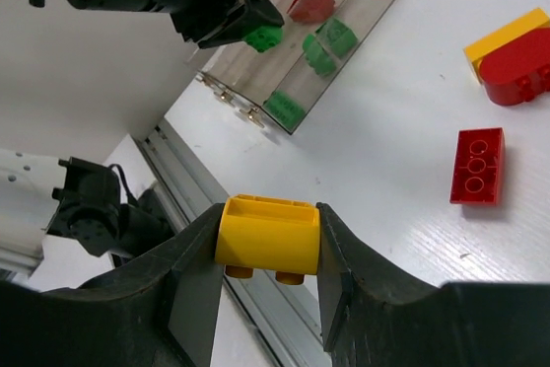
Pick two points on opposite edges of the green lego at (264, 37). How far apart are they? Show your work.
Real span ≈ 3.7 cm
Edge pixels: (251, 46), (281, 27)
Span in the image = √((281 - 251)² + (46 - 27)²) = 36 px
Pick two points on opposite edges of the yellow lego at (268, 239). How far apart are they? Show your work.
Real span ≈ 2.4 cm
Edge pixels: (265, 268), (274, 199)
Span in the image = √((274 - 265)² + (268 - 199)²) = 70 px
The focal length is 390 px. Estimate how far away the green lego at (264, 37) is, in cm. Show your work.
Distance = focal length · real span / span in the image = 390 · 3.7 / 36 = 40.1 cm
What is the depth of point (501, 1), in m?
0.375
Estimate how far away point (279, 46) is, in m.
0.573
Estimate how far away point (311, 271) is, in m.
0.124
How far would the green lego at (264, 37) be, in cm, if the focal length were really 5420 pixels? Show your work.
Distance = focal length · real span / span in the image = 5420 · 3.7 / 36 = 557.1 cm
